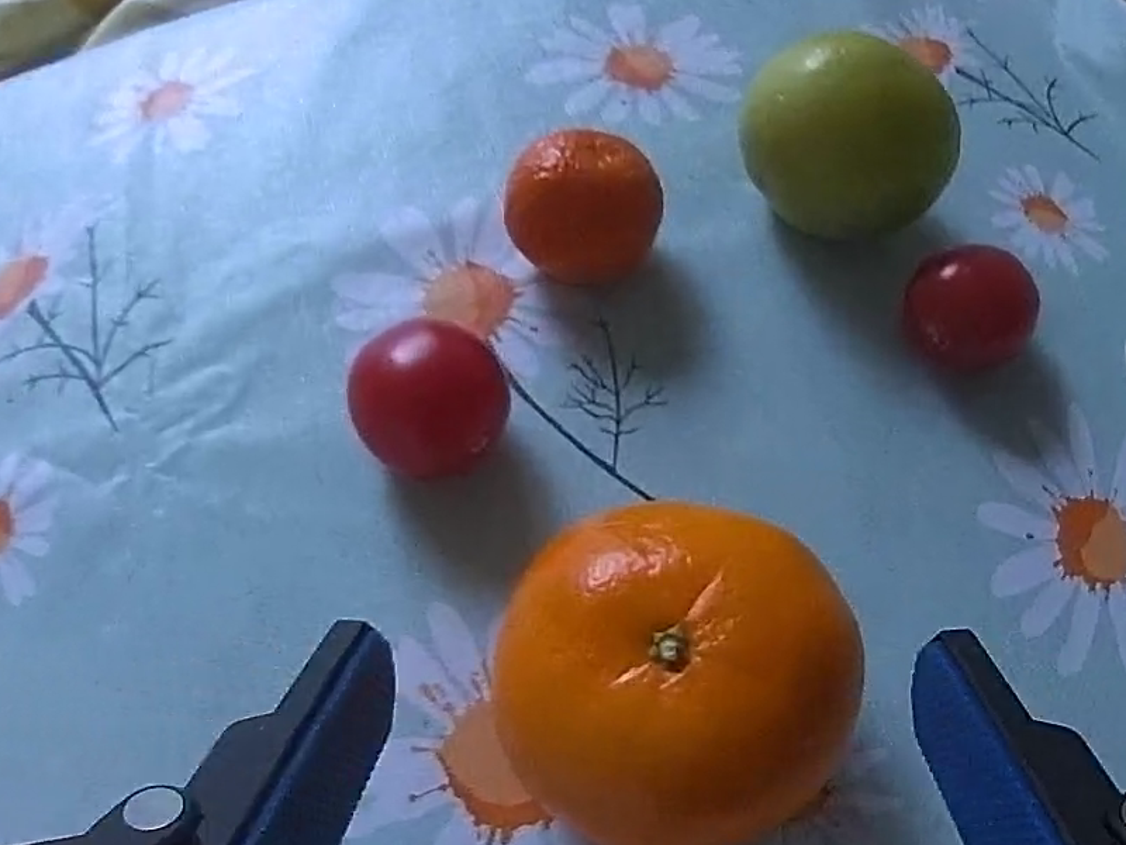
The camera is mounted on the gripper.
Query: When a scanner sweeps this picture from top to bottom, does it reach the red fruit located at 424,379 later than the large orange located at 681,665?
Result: no
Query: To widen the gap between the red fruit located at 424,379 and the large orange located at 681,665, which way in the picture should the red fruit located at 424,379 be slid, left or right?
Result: left
